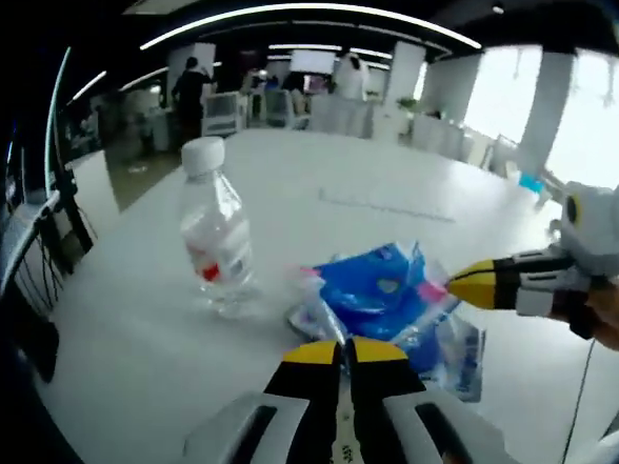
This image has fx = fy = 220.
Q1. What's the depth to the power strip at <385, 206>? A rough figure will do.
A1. 0.43 m.

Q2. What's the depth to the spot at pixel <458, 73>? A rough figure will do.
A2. 3.02 m.

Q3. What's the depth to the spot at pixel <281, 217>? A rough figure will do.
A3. 0.39 m.

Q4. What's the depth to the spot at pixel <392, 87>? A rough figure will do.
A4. 4.18 m.

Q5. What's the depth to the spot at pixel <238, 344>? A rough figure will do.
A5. 0.20 m.

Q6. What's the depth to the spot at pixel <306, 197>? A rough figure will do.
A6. 0.45 m.

